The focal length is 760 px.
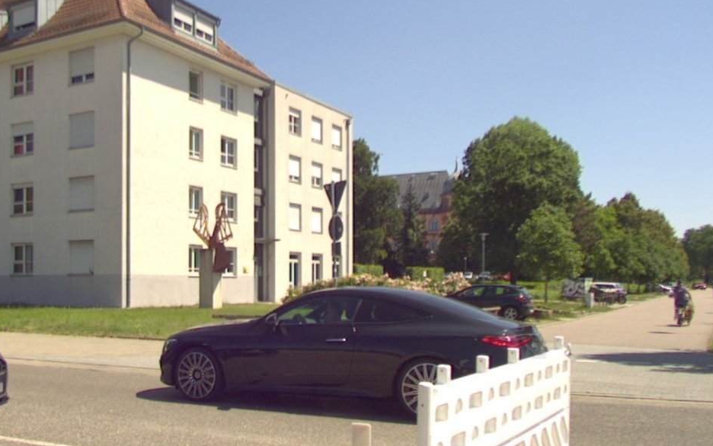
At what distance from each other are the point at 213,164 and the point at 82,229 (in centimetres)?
774

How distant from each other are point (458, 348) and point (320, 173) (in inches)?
1570

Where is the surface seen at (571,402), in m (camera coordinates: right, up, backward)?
(1.98, -1.65, -7.62)

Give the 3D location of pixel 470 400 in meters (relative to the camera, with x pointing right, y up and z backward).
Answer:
(1.12, -1.75, -7.99)

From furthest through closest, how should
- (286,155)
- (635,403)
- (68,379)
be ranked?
(286,155) > (68,379) > (635,403)

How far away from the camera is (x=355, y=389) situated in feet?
27.6

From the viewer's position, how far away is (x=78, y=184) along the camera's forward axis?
103 feet

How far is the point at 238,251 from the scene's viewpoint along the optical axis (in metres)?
38.3

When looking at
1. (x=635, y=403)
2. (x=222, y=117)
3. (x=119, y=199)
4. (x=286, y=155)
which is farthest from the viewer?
(x=286, y=155)

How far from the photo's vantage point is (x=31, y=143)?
108ft

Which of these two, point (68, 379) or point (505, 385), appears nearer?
point (505, 385)

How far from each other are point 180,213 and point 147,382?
75.7ft

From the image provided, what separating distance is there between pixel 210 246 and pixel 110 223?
247 inches

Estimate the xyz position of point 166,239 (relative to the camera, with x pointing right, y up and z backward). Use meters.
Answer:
(-8.32, -0.67, -32.60)

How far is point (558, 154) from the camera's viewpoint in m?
85.3

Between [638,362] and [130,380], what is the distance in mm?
7178

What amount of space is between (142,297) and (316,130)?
1943cm

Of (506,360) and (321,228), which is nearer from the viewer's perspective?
(506,360)

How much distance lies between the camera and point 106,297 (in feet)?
99.4

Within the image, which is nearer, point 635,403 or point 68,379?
point 635,403

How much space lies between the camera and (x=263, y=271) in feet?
138

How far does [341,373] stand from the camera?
8449 millimetres

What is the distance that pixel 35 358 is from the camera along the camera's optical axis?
584 inches
